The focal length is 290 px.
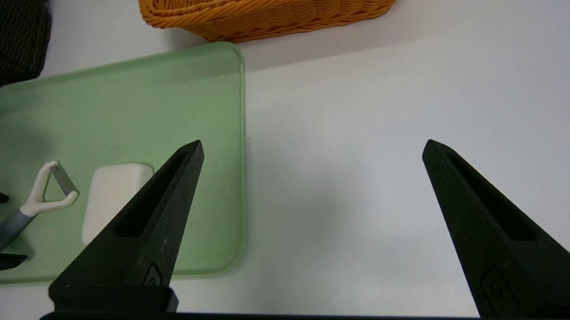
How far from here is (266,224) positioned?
0.935 feet

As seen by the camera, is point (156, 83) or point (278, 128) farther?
point (156, 83)

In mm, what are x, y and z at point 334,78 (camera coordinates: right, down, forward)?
(52, -92, 321)

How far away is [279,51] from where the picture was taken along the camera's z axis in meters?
0.347

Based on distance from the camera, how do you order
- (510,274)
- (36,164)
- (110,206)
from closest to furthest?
(510,274) → (110,206) → (36,164)

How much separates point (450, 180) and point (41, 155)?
0.463 metres

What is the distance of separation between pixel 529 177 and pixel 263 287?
25.7 cm

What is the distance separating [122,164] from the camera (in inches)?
12.25

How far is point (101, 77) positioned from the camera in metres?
0.391

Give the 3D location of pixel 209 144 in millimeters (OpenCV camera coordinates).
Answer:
(-87, -19, 325)

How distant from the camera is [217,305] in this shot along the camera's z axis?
0.271 m

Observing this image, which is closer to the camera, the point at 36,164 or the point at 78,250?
the point at 78,250

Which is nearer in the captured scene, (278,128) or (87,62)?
(278,128)

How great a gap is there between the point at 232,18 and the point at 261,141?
0.425 ft

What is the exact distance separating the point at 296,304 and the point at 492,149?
22.9 cm

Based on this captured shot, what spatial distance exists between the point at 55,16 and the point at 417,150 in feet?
1.869

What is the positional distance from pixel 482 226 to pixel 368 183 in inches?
7.99

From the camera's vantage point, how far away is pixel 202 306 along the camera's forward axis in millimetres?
273

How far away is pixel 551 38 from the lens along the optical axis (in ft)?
0.938

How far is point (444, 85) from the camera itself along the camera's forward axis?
0.293 metres

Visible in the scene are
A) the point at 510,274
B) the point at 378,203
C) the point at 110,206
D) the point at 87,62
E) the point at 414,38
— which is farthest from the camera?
the point at 87,62

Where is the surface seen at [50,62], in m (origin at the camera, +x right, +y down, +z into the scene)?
(-0.351, -0.148, 0.424)

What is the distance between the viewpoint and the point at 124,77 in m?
0.383
